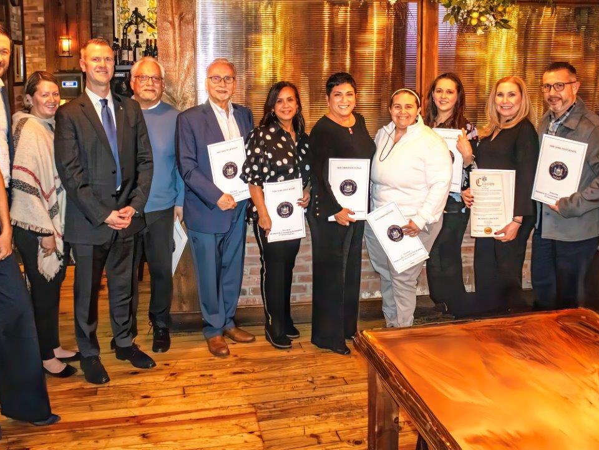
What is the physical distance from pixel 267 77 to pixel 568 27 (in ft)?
7.44

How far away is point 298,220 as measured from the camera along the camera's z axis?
157 inches

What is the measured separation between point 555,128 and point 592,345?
1.96m

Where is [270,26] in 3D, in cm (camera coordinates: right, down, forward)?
(-20, -137, 439)

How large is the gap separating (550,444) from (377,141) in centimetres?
261

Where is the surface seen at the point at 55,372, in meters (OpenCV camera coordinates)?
(-1.46, 0.88, 3.76)

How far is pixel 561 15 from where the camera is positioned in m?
4.72

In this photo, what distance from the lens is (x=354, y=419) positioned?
10.8 ft

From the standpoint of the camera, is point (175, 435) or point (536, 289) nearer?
point (175, 435)

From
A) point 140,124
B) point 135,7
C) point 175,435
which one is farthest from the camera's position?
point 135,7

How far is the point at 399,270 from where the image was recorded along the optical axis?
383cm

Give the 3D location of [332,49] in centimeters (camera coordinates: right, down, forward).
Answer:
(23, -124, 449)

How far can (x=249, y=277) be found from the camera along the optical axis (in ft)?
15.2

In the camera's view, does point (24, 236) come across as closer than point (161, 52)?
Yes

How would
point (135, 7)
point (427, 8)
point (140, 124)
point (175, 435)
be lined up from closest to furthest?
1. point (175, 435)
2. point (140, 124)
3. point (427, 8)
4. point (135, 7)

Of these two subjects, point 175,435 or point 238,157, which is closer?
point 175,435

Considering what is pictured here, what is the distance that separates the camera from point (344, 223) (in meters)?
3.92

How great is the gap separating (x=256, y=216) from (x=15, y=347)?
5.44 ft

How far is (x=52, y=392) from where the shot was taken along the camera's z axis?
11.7 feet

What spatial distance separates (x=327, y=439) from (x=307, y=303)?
1706 mm

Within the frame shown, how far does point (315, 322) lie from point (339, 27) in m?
2.06

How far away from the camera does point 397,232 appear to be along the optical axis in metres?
3.80

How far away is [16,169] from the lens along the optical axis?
129 inches
